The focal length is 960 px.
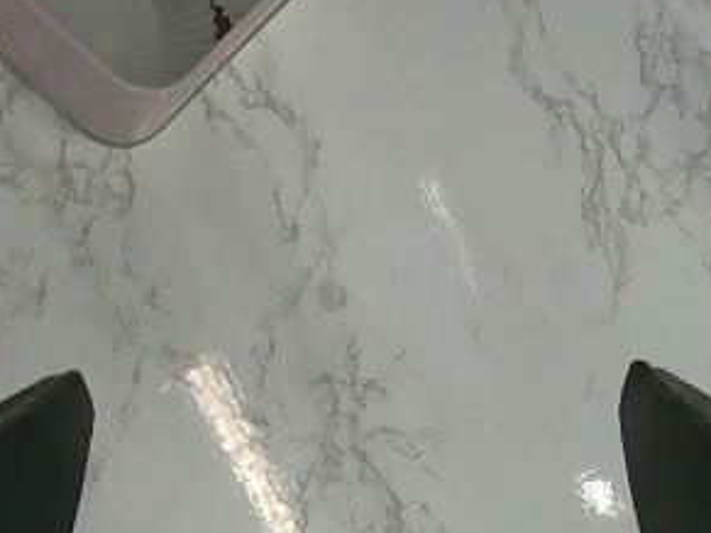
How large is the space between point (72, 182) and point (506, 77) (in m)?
0.203

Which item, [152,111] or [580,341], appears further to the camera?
[580,341]

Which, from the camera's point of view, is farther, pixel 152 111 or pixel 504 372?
pixel 504 372

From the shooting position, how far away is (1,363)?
1.081 ft

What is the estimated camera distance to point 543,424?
0.415 m

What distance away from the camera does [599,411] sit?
16.89 inches

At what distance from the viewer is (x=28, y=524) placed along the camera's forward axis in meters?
0.121

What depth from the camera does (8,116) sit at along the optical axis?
0.345 metres

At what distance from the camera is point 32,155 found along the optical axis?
34.7 cm

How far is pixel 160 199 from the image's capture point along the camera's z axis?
0.363 metres

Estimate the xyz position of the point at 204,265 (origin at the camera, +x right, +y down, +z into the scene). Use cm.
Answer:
(-5.8, 0.0, 36.5)

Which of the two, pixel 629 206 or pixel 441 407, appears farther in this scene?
pixel 629 206

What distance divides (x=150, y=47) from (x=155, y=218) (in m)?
0.064

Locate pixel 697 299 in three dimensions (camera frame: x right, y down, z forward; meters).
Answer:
(0.166, 0.016, 0.464)

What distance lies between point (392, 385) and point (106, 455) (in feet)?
0.381

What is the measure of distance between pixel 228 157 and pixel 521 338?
0.488ft

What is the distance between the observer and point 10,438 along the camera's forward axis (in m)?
0.115

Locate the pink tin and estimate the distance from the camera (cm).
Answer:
(91, 103), 32.9 cm
